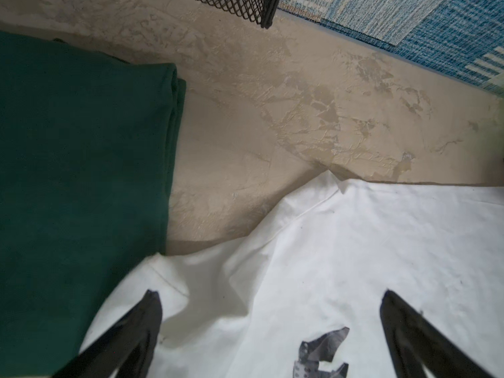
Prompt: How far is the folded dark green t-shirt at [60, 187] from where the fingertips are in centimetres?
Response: 17.4 centimeters

